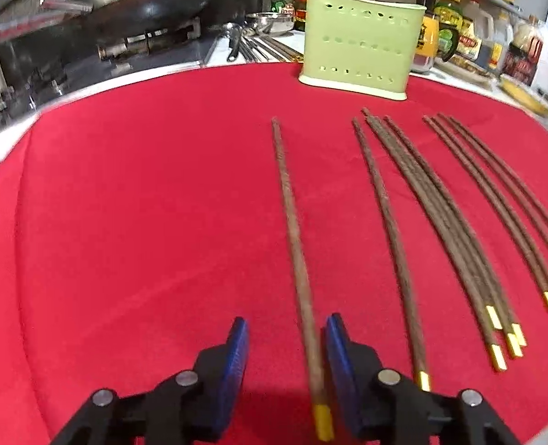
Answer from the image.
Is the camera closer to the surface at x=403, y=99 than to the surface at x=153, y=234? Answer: Nope
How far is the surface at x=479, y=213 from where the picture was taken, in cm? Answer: Roughly 18.5 cm from the viewpoint.
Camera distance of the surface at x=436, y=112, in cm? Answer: Somewhere near 30.5 cm.
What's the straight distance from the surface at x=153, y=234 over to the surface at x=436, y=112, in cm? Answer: Estimated: 35.2 cm.
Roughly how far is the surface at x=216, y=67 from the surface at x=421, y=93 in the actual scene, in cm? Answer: That's roughly 30.8 cm.
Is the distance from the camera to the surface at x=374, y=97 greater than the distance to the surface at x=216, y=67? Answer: Nope
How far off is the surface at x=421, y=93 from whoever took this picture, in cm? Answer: Somewhere near 34.8 cm.
